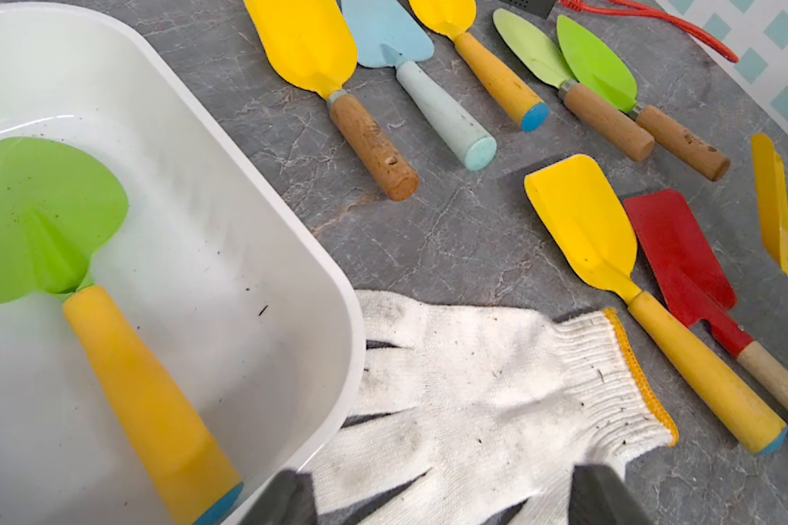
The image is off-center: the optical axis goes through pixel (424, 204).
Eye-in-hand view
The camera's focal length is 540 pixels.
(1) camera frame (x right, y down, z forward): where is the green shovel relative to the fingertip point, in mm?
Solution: [-173, -41, 142]
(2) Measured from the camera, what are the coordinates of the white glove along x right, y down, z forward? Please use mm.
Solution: [29, 96, 285]
